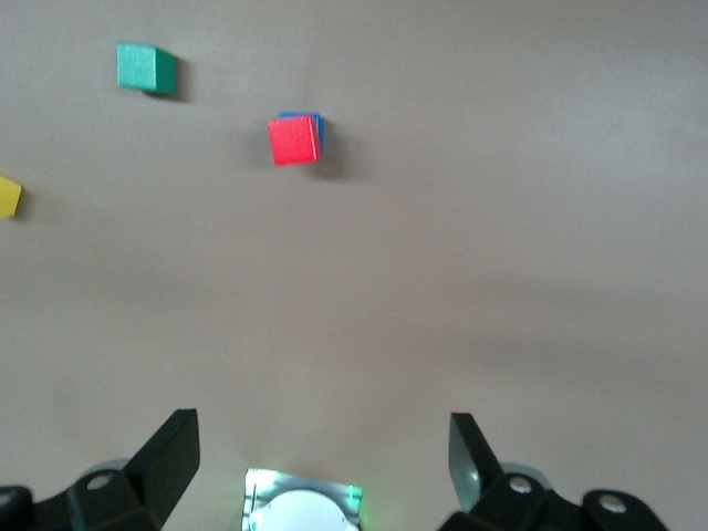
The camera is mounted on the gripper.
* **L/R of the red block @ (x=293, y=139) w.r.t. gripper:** left
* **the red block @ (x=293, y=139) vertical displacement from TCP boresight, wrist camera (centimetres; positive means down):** -17
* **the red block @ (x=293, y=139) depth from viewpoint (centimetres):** 48
